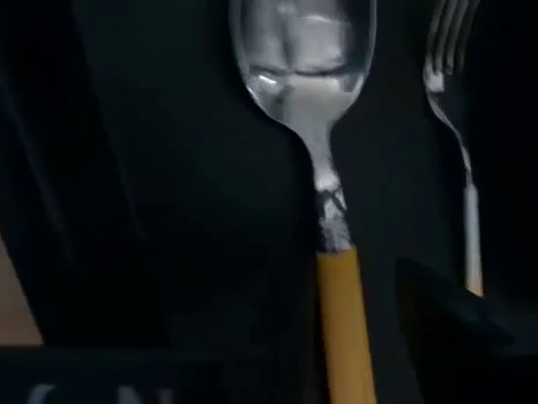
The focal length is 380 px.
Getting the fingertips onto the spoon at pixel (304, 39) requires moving 17 mm to the left, 66 mm up and 30 mm forward.
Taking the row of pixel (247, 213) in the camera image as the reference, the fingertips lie below it.
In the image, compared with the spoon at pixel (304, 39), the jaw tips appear lower.
